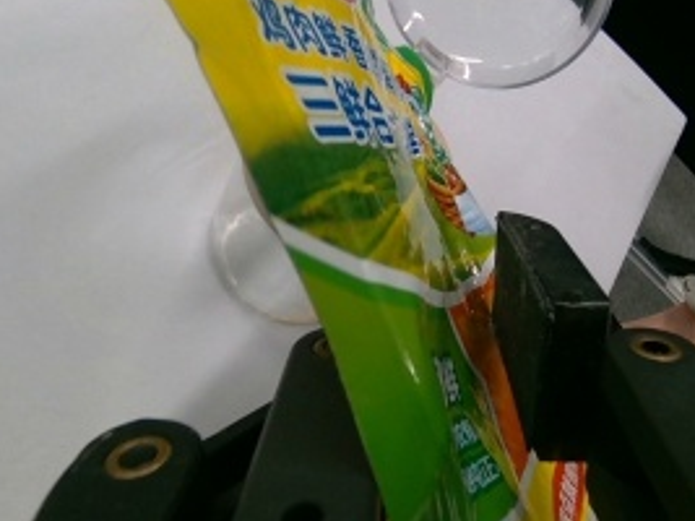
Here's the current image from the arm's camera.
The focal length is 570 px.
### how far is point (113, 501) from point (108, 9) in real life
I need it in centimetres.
29.6 cm.

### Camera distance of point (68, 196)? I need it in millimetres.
254 mm.

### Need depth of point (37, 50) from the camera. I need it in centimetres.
27.2 cm.

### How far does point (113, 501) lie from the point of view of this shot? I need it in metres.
0.057 m.

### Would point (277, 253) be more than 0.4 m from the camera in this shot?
Nope.

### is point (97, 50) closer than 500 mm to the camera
Yep.

